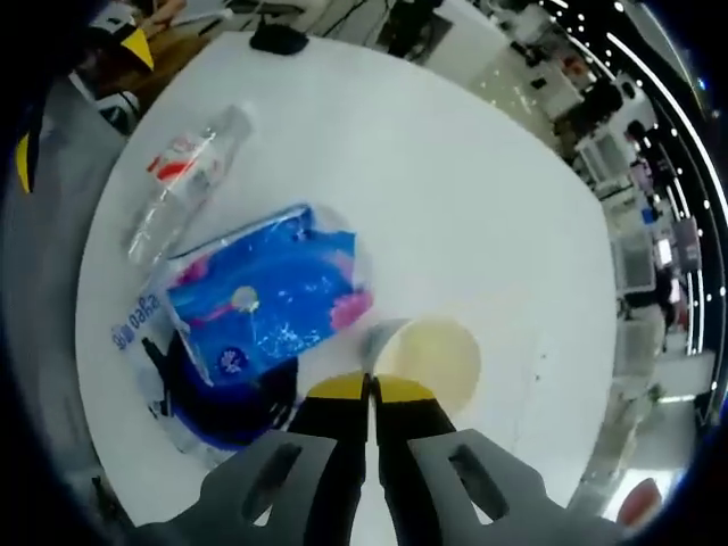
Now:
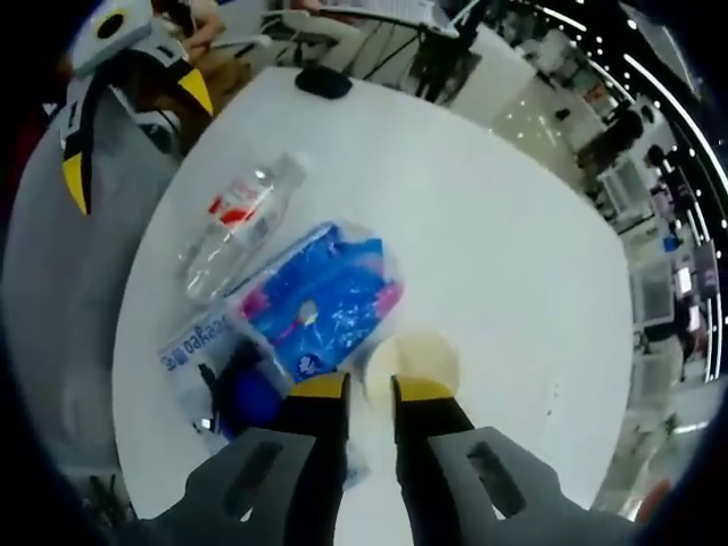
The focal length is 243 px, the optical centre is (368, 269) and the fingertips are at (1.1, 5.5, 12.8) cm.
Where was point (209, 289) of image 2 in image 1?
[152, 254]
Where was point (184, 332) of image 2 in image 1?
[132, 306]
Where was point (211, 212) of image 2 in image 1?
[149, 170]
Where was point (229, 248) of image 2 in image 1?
[166, 206]
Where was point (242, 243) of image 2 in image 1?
[181, 200]
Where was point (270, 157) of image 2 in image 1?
[216, 112]
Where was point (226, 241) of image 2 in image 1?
[163, 199]
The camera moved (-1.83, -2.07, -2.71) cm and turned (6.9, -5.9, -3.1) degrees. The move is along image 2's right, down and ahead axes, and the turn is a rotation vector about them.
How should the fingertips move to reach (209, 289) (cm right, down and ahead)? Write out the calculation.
In image 1: (152, 254)
Lens distortion: too large to triangulate
Depth by eye ~ 18.8 cm
Right of the camera ~ -14.6 cm
Down from the camera ~ 1.9 cm
Offset = (right, down, depth) - fingertips = (-14.6, 1.9, 18.8) - (1.1, 5.5, 12.8) = (-15.7, -3.6, 6.0) cm
Between the fingers? no
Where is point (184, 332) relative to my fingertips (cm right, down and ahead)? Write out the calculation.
In image 1: (132, 306)
Lens distortion: too large to triangulate
Depth by eye ~ 16.5 cm
Right of the camera ~ -16.4 cm
Down from the camera ~ 5.7 cm
Offset = (right, down, depth) - fingertips = (-16.4, 5.7, 16.5) - (1.1, 5.5, 12.8) = (-17.5, 0.2, 3.7) cm
Between the fingers? no
